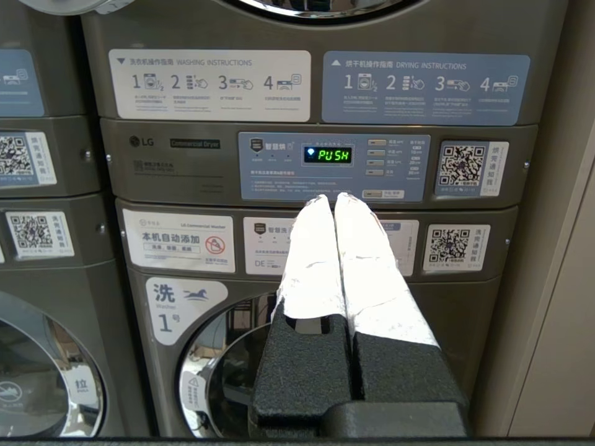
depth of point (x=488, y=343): 83.1 centimeters
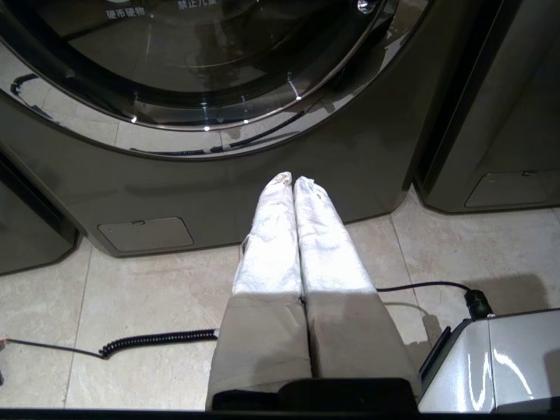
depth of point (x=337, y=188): 70.8 centimeters
